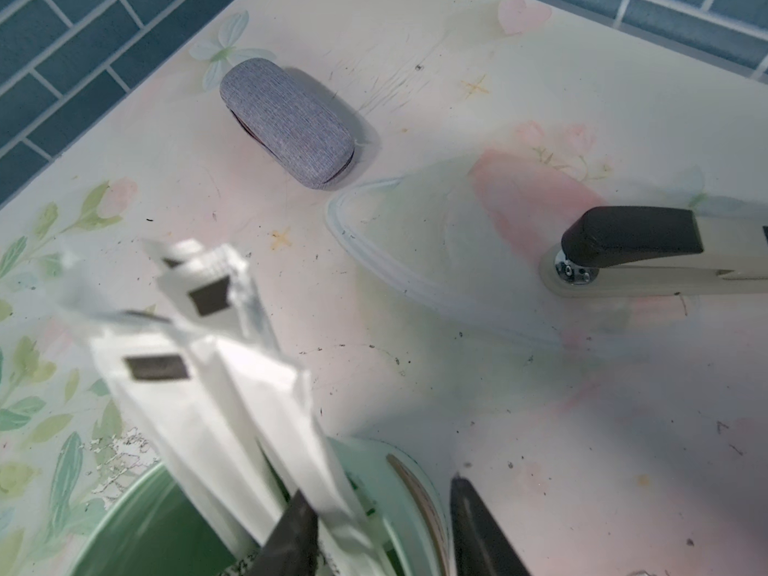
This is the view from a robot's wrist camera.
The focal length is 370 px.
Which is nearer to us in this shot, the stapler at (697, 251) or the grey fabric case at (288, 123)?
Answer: the stapler
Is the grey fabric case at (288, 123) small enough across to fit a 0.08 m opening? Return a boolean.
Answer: true
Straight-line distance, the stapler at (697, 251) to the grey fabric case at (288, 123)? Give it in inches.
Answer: 11.7 in
